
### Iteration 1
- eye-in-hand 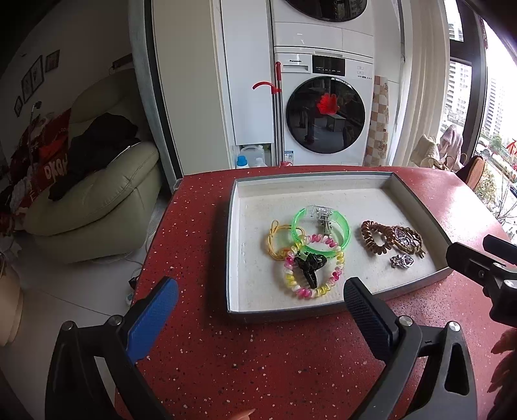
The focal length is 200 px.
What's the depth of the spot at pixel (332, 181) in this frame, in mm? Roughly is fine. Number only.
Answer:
311
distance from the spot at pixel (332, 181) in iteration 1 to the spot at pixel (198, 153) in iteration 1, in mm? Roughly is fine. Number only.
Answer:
745

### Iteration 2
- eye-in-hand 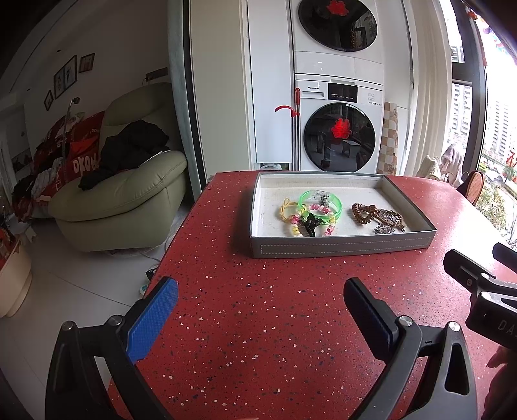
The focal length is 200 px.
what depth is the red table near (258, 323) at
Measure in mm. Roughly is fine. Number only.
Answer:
182
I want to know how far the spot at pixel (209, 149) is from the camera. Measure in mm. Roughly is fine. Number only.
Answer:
978
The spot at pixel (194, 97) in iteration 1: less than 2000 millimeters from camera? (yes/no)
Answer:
Yes
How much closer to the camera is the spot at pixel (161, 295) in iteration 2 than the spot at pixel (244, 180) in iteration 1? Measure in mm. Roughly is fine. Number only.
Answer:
215
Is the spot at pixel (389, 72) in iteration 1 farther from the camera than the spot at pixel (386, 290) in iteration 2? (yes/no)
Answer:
Yes
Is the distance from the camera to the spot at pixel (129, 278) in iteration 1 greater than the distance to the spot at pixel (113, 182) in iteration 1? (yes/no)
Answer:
Yes
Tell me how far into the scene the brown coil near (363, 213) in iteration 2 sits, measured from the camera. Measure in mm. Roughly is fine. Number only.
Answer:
302
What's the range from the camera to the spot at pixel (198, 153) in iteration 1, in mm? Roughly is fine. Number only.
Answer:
877
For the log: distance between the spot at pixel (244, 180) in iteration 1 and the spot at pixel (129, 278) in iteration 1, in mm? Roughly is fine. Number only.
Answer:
909
